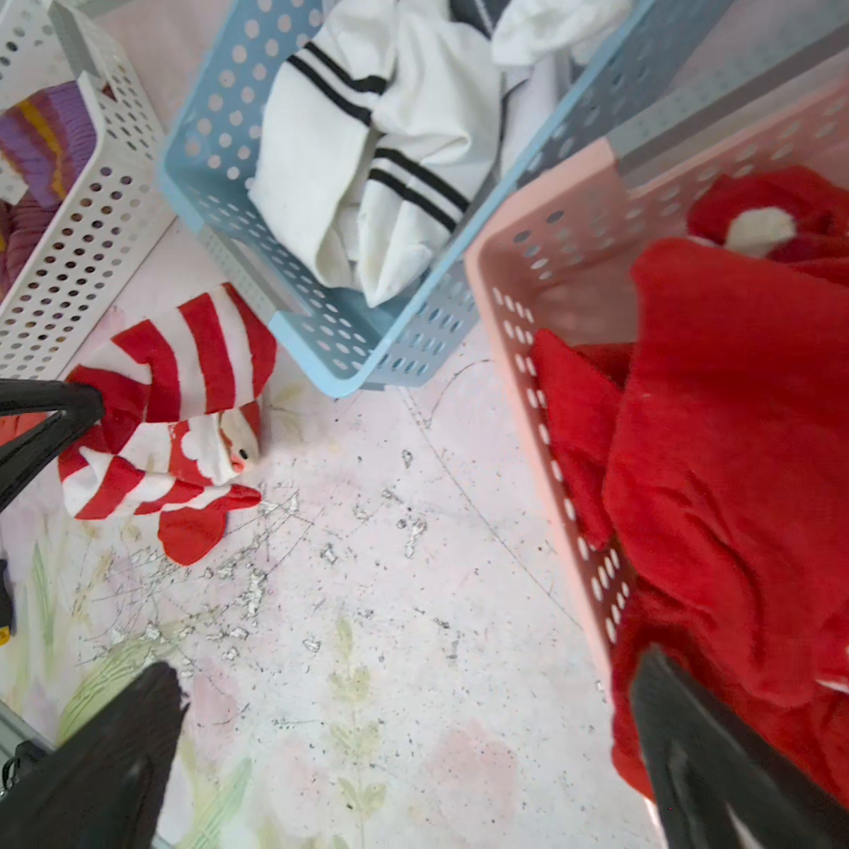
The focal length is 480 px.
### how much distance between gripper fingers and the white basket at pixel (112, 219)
Around 16.4 in, I'd say.

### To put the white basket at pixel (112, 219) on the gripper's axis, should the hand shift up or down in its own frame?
Shift up.

